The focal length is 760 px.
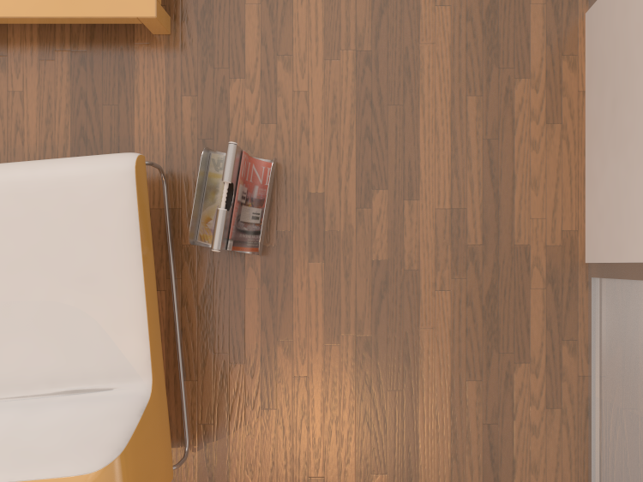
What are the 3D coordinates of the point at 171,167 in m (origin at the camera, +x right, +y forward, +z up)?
(-0.42, 2.17, 0.21)

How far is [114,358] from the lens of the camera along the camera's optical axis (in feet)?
5.91

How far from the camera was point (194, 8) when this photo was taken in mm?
2178

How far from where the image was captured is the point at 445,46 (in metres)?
2.13

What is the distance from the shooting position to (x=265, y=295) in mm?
2141

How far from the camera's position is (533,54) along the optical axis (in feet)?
6.94

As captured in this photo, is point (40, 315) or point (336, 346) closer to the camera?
point (40, 315)

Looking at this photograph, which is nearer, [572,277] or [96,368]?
[96,368]

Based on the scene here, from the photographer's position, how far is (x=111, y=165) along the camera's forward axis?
183cm

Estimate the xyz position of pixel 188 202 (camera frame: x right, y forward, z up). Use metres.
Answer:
(-0.37, 2.16, 0.11)

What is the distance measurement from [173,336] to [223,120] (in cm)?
62

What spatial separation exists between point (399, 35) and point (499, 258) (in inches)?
27.1

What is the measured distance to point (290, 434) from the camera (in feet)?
6.97

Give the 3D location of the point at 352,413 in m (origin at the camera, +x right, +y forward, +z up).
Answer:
(0.09, 2.12, -0.49)

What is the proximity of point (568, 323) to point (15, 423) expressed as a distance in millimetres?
1428

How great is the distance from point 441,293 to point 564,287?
0.34 m

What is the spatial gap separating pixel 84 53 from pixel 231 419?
1.11 m

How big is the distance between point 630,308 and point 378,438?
78 centimetres

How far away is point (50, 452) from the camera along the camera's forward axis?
1571mm

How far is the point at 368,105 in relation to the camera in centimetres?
214
